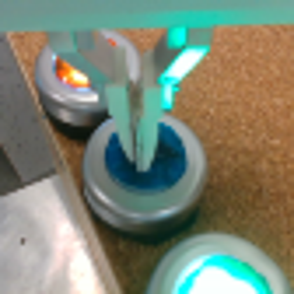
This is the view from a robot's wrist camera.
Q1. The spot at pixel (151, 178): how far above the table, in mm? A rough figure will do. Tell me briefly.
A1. It's 44 millimeters up.

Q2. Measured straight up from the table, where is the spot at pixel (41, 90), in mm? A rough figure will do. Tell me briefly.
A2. It's 33 millimeters up.

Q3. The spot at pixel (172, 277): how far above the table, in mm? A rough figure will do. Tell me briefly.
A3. Its height is 36 millimeters.

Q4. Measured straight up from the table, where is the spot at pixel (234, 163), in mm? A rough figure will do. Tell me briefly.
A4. Its height is 0 millimeters.

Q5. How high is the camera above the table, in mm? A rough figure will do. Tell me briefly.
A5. The camera is at 205 millimeters.

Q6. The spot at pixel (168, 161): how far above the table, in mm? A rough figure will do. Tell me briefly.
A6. It's 44 millimeters up.

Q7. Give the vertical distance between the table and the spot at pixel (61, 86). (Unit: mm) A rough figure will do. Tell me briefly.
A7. It's 37 millimeters up.

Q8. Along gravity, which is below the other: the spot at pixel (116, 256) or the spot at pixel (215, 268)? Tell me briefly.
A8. The spot at pixel (116, 256) is lower.

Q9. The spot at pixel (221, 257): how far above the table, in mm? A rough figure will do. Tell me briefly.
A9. It's 42 millimeters up.

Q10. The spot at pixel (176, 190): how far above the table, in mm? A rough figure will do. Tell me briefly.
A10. It's 38 millimeters up.

